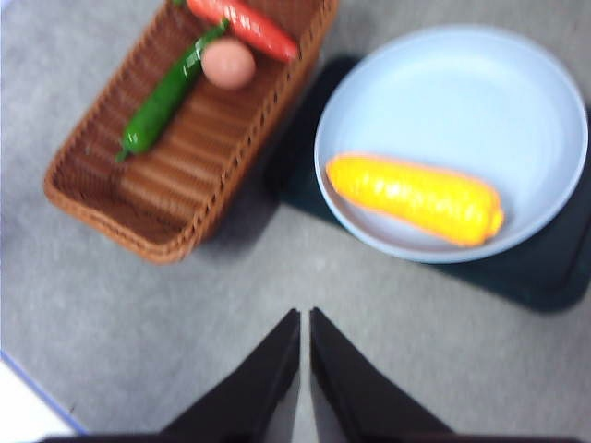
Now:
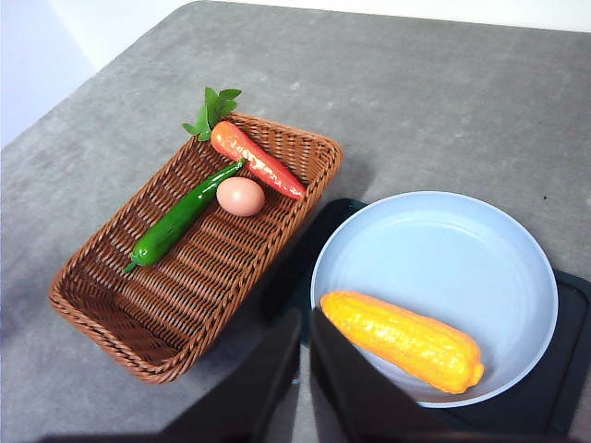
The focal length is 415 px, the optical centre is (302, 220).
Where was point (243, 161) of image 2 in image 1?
[226, 22]
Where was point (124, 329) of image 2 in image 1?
[127, 217]
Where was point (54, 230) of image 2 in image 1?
[40, 129]
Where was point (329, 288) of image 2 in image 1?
[334, 152]
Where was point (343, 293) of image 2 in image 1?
[349, 156]
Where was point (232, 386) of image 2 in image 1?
on the gripper
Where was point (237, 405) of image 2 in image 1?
on the gripper
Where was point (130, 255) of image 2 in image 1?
[120, 142]
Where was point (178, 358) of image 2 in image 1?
[183, 236]
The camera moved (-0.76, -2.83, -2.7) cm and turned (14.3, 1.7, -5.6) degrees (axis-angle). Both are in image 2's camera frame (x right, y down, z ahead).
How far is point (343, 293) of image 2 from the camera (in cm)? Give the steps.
Same point in image 1: (349, 156)
Lens distortion: small
Without the rotation = (349, 156) rotated by (-14.3, -1.7, 5.6) degrees = (337, 264)
Shift in y = 264 - 293 = -29 px
Pixels from centre = 264 - 220 = 44 px
Depth = (focal length * move down - pixels from centre * move ahead) / shift = (415 * (-2.83) - 44 * (-2.7)) / (-29) = (-1174.45 - (-118.8)) / (-29) = -1055.65 / (-29) = 36.4 cm
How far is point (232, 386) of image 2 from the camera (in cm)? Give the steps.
Same point in image 1: it moves with the camera, so can't triangulate
Depth by eye: about 7.8 cm
